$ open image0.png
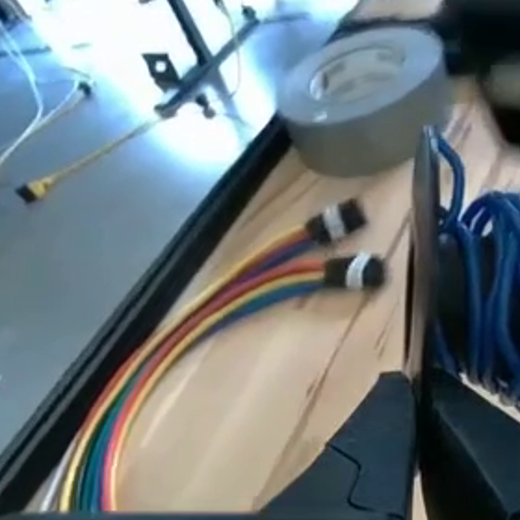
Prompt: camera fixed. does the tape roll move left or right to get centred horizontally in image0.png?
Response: left

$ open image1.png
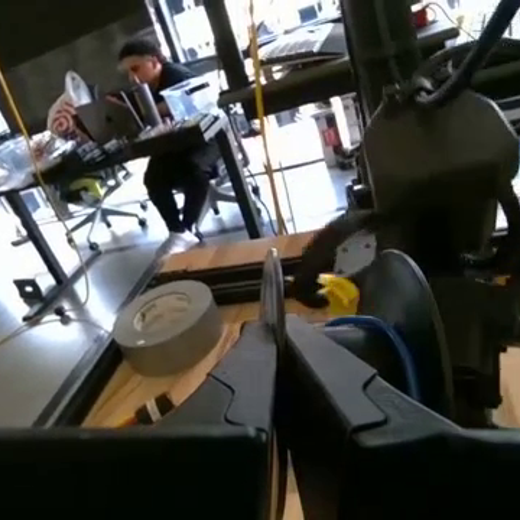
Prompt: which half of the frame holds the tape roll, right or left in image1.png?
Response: left

